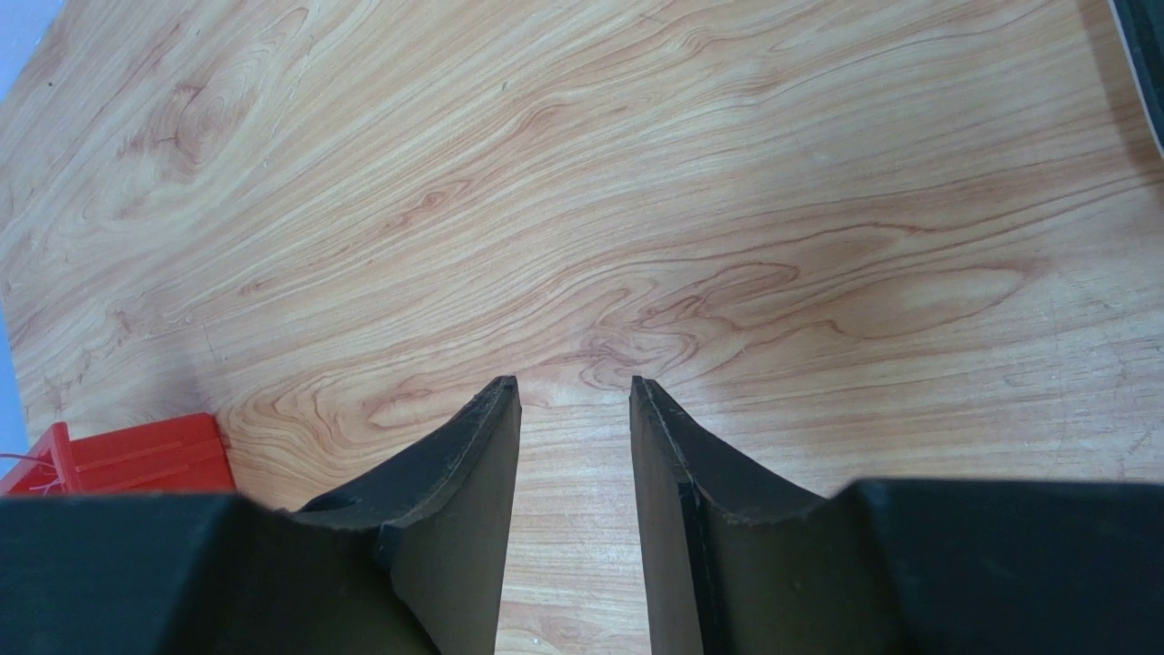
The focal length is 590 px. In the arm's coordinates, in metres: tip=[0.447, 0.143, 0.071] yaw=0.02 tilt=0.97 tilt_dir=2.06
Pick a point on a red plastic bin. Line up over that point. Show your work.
Red plastic bin: at (164, 456)
Spot straight below the gripper: (662, 369)
Offset right in the image ≈ -0.296 m
Offset up in the image ≈ -0.065 m
Image right, in the arm's axes = (cos(yaw), sin(yaw)) = (cos(0.02), sin(0.02)) = (1.000, 0.020)
Image up, in the arm's axes = (-sin(yaw), cos(yaw)) = (-0.020, 1.000)
Move = offset right * image right + offset up * image up = -0.296 * (1.000, 0.020) + (-0.065) * (-0.020, 1.000) = (-0.295, -0.071) m
Target = tip + move = (0.447, 0.143) + (-0.295, -0.071) = (0.152, 0.072) m
Length of the move = sqrt((-0.295)^2 + (-0.071)^2) = 0.303 m
Lined up before the move (within 0.02 m)? 0.303 >= 0.02, so no
